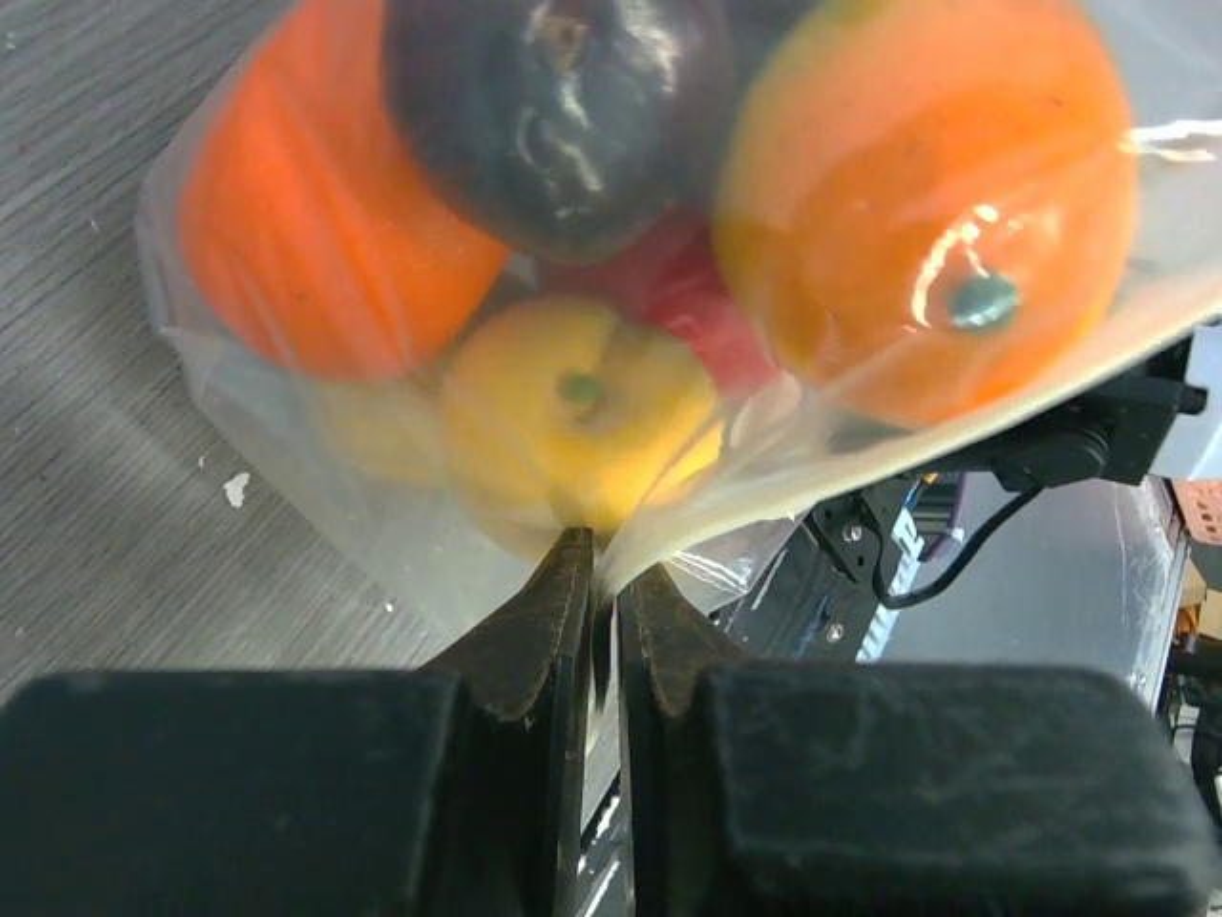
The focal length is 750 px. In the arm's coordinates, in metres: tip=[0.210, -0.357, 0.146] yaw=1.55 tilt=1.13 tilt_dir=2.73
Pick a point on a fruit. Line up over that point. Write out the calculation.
Fruit: pixel (927, 201)
Spot straight below the gripper: (363, 543)
Offset right in the picture ≈ 0.001 m
Offset up in the picture ≈ 0.047 m
Picture right, in the arm's axes = (cos(yaw), sin(yaw)) = (cos(1.55), sin(1.55)) = (0.021, 1.000)
Picture up, in the arm's axes = (-sin(yaw), cos(yaw)) = (-1.000, 0.021)
Move = offset right × picture right + offset up × picture up = 0.001 × (0.021, 1.000) + 0.047 × (-1.000, 0.021) = (-0.047, 0.002) m
Target = tip + move = (0.210, -0.357) + (-0.047, 0.002) = (0.163, -0.355) m
Length of the move = √((-0.047)² + 0.002²) = 0.047 m
Lined up already (within 0.02 m)? 0.047 ≥ 0.02, so no
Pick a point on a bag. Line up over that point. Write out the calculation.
Bag: pixel (631, 180)
Spot straight below the gripper: (363, 543)
Offset right in the picture ≈ -0.017 m (as if seen from straight overhead; perspective puts the point's pixel right of the landing spot)
Offset up in the picture ≈ 0.060 m
Picture right, in the arm's axes = (cos(yaw), sin(yaw)) = (cos(1.55), sin(1.55)) = (0.021, 1.000)
Picture up, in the arm's axes = (-sin(yaw), cos(yaw)) = (-1.000, 0.021)
Move = offset right × picture right + offset up × picture up = -0.017 × (0.021, 1.000) + 0.060 × (-1.000, 0.021) = (-0.060, -0.016) m
Target = tip + move = (0.210, -0.357) + (-0.060, -0.016) = (0.150, -0.373) m
Length of the move = √((-0.060)² + (-0.016)²) = 0.062 m
Lined up already (within 0.02 m)? 0.062 ≥ 0.02, so no
